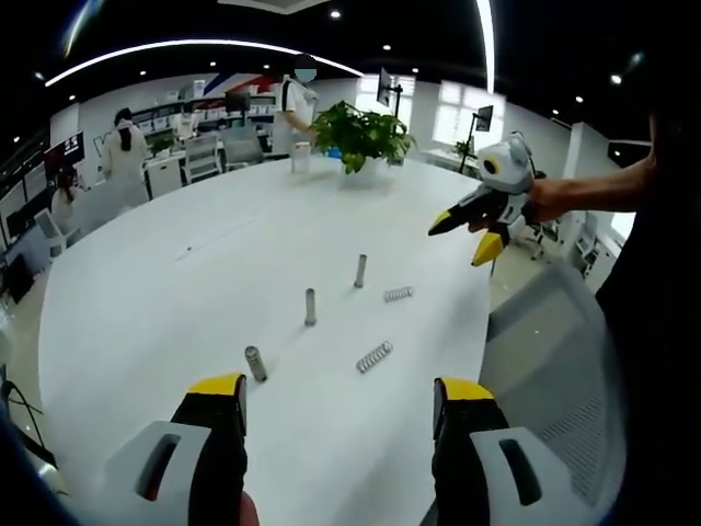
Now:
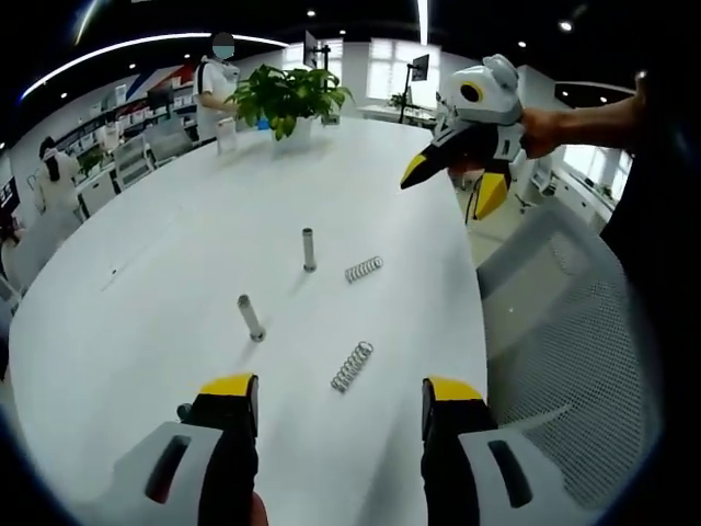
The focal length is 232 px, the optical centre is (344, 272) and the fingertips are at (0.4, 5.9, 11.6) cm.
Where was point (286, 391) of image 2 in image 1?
[321, 365]
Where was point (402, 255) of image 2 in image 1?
[430, 290]
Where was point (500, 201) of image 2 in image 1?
[495, 254]
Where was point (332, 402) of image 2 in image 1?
[354, 379]
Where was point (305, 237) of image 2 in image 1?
[360, 260]
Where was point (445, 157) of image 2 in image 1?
[466, 215]
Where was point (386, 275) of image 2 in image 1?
[414, 302]
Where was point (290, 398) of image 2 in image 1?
[321, 372]
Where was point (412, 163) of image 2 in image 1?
[440, 217]
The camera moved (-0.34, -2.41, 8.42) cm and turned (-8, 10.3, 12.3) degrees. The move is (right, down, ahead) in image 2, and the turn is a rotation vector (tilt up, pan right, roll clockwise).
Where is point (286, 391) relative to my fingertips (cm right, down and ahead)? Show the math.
Same point in image 1: (321, 365)
Lens distortion: too large to triangulate
Depth ≈ 18.0 cm
Right of the camera ≈ -5.1 cm
Down from the camera ≈ 10.5 cm
Offset = (right, down, depth) - fingertips = (-5.1, 10.5, 18.0) - (0.4, 5.9, 11.6) = (-5.5, 4.6, 6.4) cm
Is that point where the fingertips would close? no
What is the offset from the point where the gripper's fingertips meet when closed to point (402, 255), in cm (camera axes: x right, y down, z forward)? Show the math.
Same point in image 1: (430, 290)
Lens distortion: too large to triangulate
Depth ≈ 32.0 cm
Right of the camera = (x - centre x) * depth / focal length = (402 - 344) * 32.0 / 232 = 8.0 cm
Down from the camera = (y - centre y) * depth / focal length = (255 - 272) * 32.0 / 232 = -2.3 cm
Offset = (right, down, depth) - fingertips = (8.0, -2.3, 32.0) - (0.4, 5.9, 11.6) = (7.6, -8.2, 20.4) cm
Is that point where the fingertips would close? no
